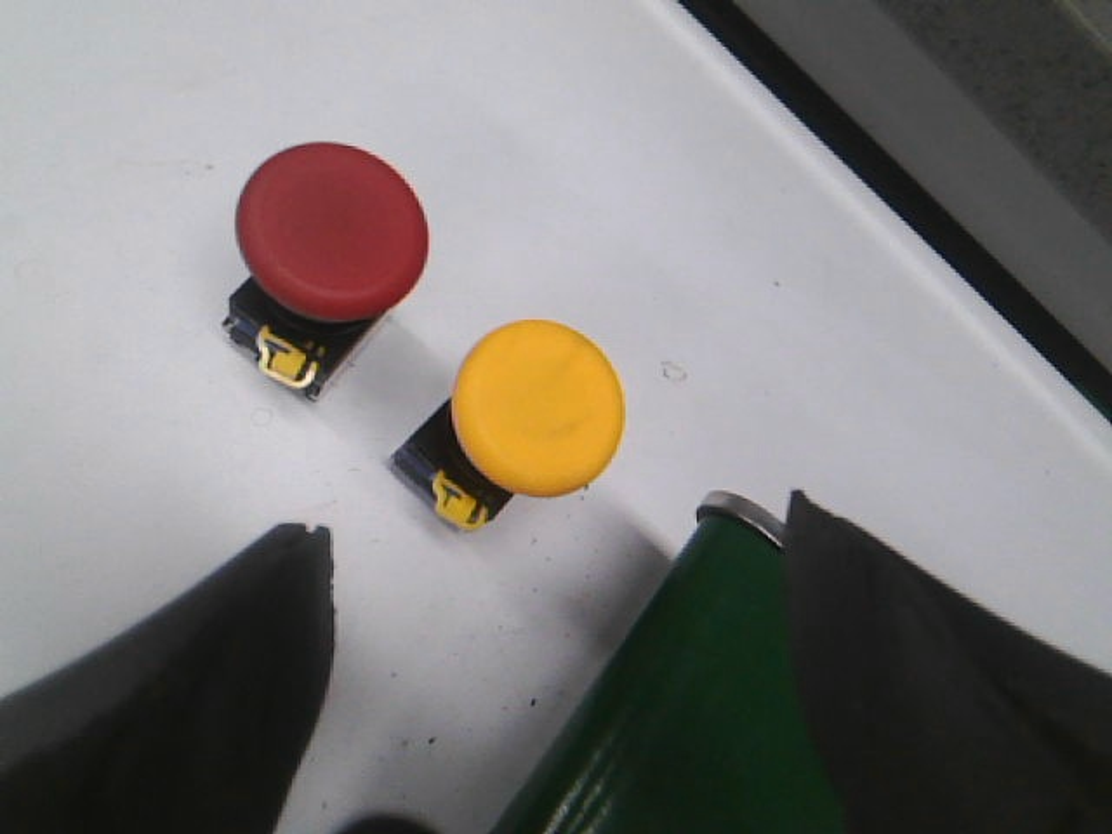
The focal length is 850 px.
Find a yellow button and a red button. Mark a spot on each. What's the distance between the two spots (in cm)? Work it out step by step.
Yellow button: pixel (539, 407), depth ≈ 18.0 cm
Red button: pixel (330, 221), depth ≈ 17.5 cm
Gap in the image plane ≈ 5.7 cm
Depth gap = 18.0 - 17.5 = 0.5 cm
Total distance = sqrt(gap in the image plane^2 + depth gap^2) = sqrt(5.7^2 + 0.5^2) = 5.7 cm
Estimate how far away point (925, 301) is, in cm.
32.3
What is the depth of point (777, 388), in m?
0.290
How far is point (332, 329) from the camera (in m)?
0.199
